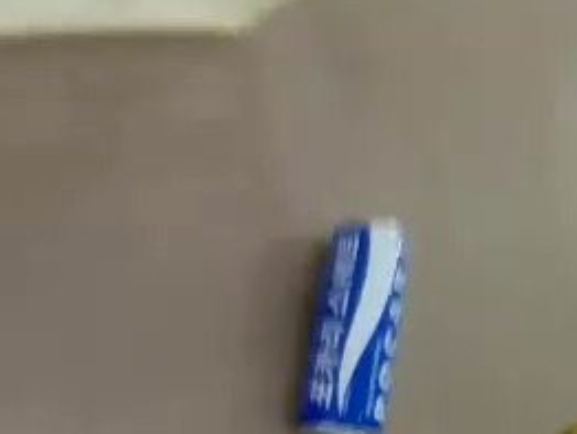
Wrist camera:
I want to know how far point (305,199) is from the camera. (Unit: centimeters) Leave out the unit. 52.3
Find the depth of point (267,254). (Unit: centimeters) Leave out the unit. 49.4
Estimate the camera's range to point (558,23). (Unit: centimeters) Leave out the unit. 79.5
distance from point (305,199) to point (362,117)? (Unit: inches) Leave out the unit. 3.5
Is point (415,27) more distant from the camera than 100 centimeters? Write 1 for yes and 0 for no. 0
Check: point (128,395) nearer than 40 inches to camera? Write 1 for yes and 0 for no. 1
